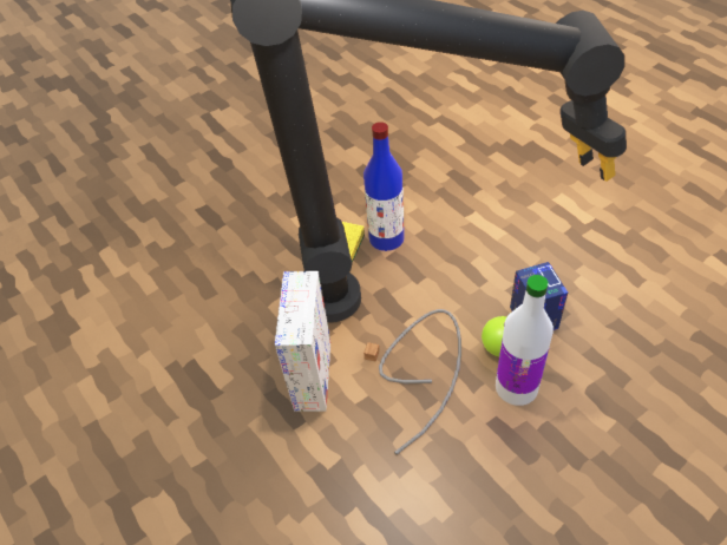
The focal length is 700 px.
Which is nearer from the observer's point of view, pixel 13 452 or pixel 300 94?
pixel 300 94

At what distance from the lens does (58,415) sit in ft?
4.218

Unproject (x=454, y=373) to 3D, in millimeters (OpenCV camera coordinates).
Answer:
(167, 185, 1281)

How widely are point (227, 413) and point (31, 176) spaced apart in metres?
0.880

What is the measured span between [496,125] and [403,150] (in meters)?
0.243

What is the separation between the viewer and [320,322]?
3.940ft

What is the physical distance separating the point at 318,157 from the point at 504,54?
316 mm

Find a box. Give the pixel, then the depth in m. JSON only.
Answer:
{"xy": [303, 341], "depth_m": 1.093}

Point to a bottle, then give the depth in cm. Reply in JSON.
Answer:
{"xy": [524, 346], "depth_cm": 109.6}

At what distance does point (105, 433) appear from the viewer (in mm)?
1256

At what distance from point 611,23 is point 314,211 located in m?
1.268

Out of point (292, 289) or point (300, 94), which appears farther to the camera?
point (292, 289)

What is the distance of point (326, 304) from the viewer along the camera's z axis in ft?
4.473

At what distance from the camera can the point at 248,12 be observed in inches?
34.11

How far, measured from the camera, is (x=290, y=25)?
35.03 inches

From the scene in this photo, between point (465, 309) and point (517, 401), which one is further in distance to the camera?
point (465, 309)

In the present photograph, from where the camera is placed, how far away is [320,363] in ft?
3.898

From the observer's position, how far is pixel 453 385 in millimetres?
1265

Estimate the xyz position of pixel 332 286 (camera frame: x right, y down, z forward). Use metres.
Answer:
(-0.059, 0.026, 1.326)
